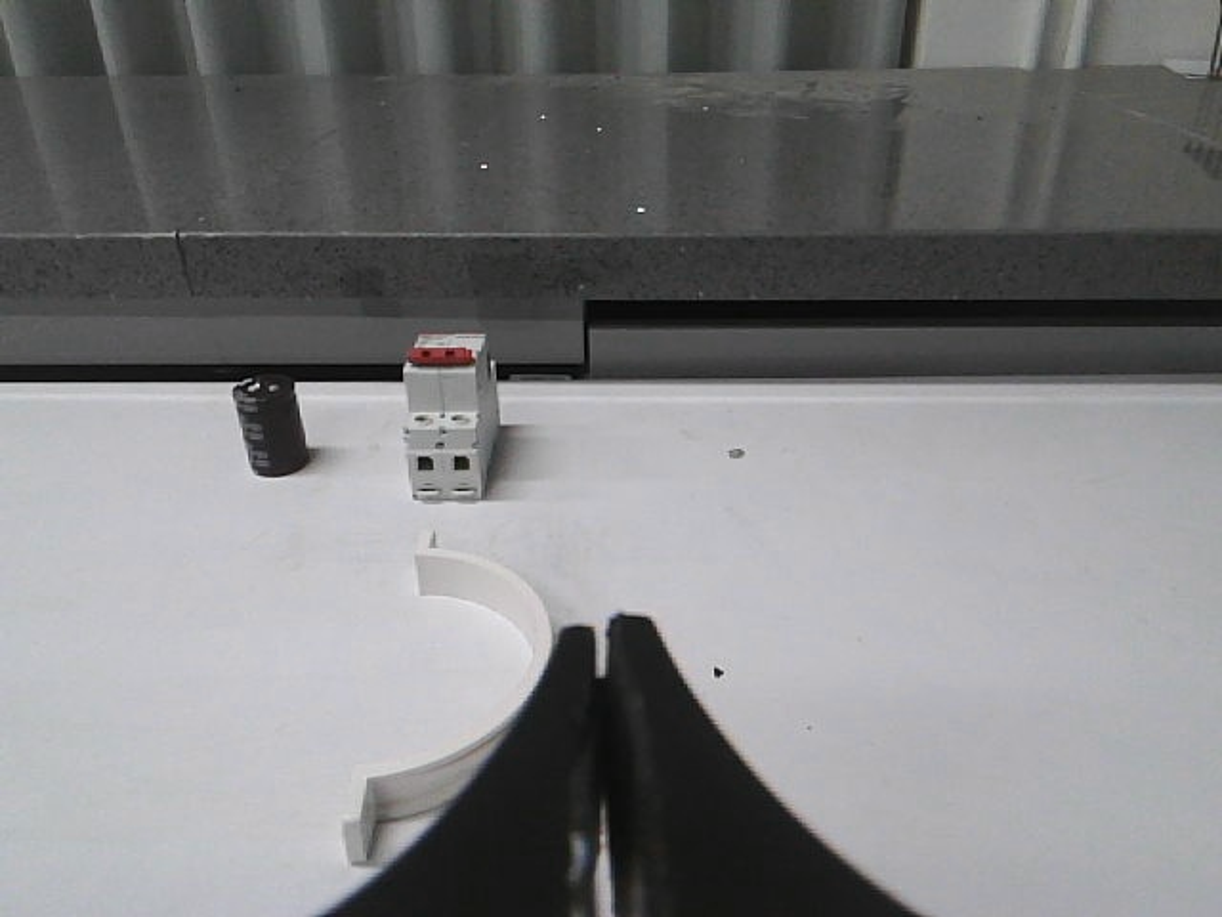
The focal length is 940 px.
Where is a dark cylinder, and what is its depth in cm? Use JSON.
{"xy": [264, 400], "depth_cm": 47.0}
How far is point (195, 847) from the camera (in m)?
0.300
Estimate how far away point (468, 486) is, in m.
0.464
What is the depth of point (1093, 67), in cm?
100.1
